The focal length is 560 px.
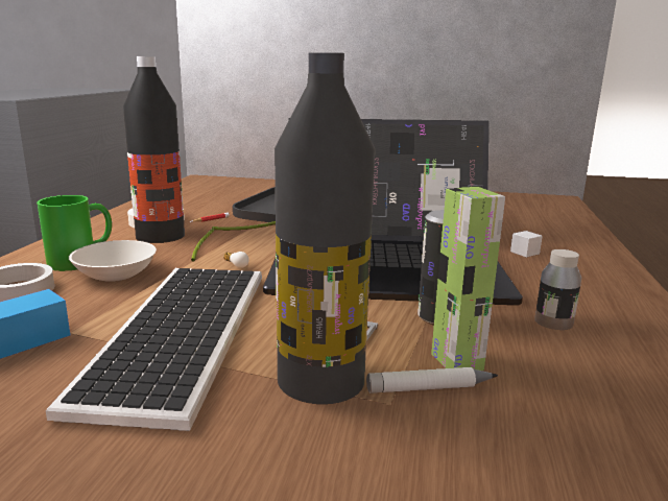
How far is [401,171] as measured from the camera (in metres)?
0.978

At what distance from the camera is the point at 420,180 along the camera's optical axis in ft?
3.202

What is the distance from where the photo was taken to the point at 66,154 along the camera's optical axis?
217.9cm

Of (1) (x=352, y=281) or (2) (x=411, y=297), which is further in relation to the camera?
(2) (x=411, y=297)

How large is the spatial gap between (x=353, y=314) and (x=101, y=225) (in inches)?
28.94

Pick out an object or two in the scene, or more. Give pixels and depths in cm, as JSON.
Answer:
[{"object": "keyboard", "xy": [162, 354], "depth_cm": 56.8}, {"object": "bottle", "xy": [558, 291], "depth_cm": 67.5}]

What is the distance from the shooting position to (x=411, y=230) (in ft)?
3.184

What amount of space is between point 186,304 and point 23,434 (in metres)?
0.253

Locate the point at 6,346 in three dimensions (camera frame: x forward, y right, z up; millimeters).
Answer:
(584, -353, -103)

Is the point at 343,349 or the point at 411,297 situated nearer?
the point at 343,349

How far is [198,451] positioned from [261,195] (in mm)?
876

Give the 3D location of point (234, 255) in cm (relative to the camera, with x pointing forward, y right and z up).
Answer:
(85.4, -15.3, -0.7)

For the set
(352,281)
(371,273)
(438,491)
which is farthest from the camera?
(371,273)

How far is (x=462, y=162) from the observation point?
0.976 meters

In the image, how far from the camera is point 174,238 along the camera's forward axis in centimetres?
98.2

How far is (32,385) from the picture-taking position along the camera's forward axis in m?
0.537

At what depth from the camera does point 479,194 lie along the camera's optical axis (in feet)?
1.765

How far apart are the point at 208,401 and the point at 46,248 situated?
1.519 ft
